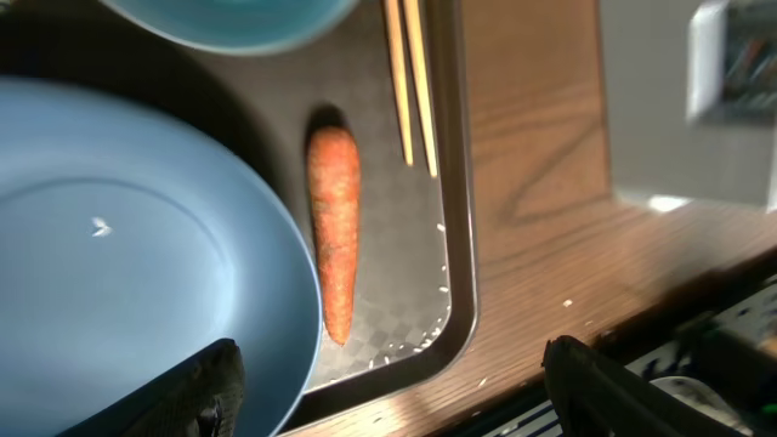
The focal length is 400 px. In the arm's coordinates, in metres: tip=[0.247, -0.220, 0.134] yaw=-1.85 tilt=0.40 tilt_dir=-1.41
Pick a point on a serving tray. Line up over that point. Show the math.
Serving tray: at (407, 291)
Spot straight below the gripper: (301, 212)
Gap right in the image ≈ 0.066 m
Gap up in the image ≈ -0.060 m
Image right, in the arm's axes = (cos(yaw), sin(yaw)) = (cos(-1.85), sin(-1.85)) = (-0.276, -0.961)
Image up, in the arm's axes = (-sin(yaw), cos(yaw)) = (0.961, -0.276)
Move = gap right × image right + gap up × image up = 0.066 × (-0.276, -0.961) + (-0.060) × (0.961, -0.276) = (-0.076, -0.047) m
Target = tip + move = (0.247, -0.220) + (-0.076, -0.047) = (0.171, -0.267) m
Distance to move = √((-0.076)² + (-0.047)²) = 0.089 m
Already lined up (within 0.02 m)? 0.089 ≥ 0.02, so no
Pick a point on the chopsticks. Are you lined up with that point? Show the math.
Chopsticks: at (420, 75)
Spot straight below the gripper: (301, 212)
Gap right in the image ≈ 0.069 m
Gap up in the image ≈ 0.073 m
Image right, in the arm's axes = (cos(yaw), sin(yaw)) = (cos(-1.85), sin(-1.85)) = (-0.276, -0.961)
Image up, in the arm's axes = (-sin(yaw), cos(yaw)) = (0.961, -0.276)
Move = gap right × image right + gap up × image up = 0.069 × (-0.276, -0.961) + 0.073 × (0.961, -0.276) = (0.051, -0.086) m
Target = tip + move = (0.247, -0.220) + (0.051, -0.086) = (0.298, -0.306) m
Distance to move = √(0.051² + (-0.086)²) = 0.100 m
Lined up (within 0.02 m)? 0.100 ≥ 0.02, so no
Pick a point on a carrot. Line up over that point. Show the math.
Carrot: at (334, 231)
Spot straight below the gripper: (301, 212)
Gap right in the image ≈ 0.016 m
Gap up in the image ≈ -0.008 m
Image right, in the arm's axes = (cos(yaw), sin(yaw)) = (cos(-1.85), sin(-1.85)) = (-0.276, -0.961)
Image up, in the arm's axes = (-sin(yaw), cos(yaw)) = (0.961, -0.276)
Move = gap right × image right + gap up × image up = 0.016 × (-0.276, -0.961) + (-0.008) × (0.961, -0.276) = (-0.012, -0.013) m
Target = tip + move = (0.247, -0.220) + (-0.012, -0.013) = (0.235, -0.233) m
Distance to move = √((-0.012)² + (-0.013)²) = 0.018 m
Already lined up (within 0.02 m)? 0.018 < 0.02, so yes
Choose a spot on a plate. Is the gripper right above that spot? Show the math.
Plate: at (122, 267)
Spot straight below the gripper: (301, 212)
Gap right in the image ≈ -0.090 m
Gap up in the image ≈ -0.021 m
Image right, in the arm's axes = (cos(yaw), sin(yaw)) = (cos(-1.85), sin(-1.85)) = (-0.276, -0.961)
Image up, in the arm's axes = (-sin(yaw), cos(yaw)) = (0.961, -0.276)
Move = gap right × image right + gap up × image up = -0.090 × (-0.276, -0.961) + (-0.021) × (0.961, -0.276) = (0.005, 0.092) m
Target = tip + move = (0.247, -0.220) + (0.005, 0.092) = (0.252, -0.128) m
Distance to move = √(0.005² + 0.092²) = 0.092 m
Lined up (within 0.02 m)? 0.092 ≥ 0.02, so no
